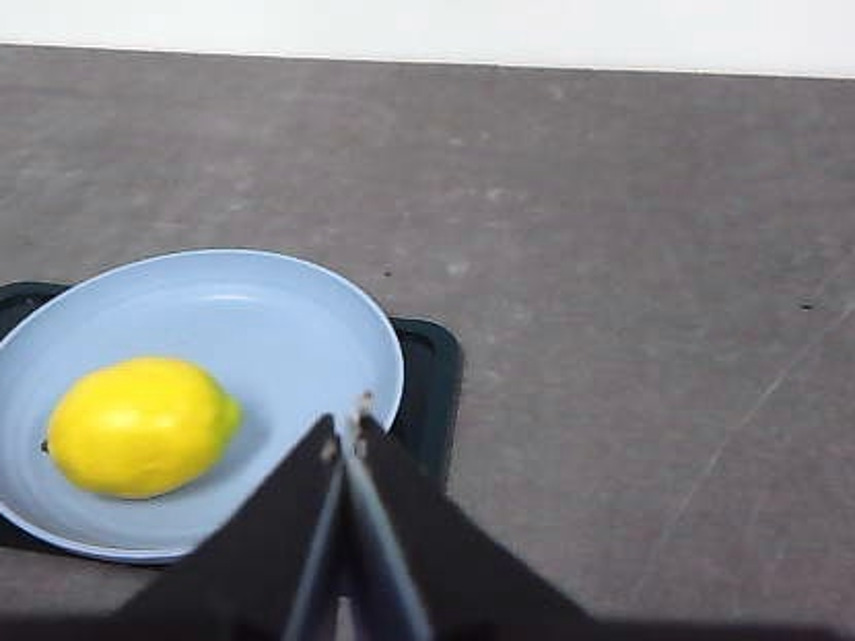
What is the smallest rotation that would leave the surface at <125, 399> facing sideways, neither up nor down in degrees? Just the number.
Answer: 73
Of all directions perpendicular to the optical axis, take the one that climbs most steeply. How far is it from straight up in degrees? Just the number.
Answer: 40
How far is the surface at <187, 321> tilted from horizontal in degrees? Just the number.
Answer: 12
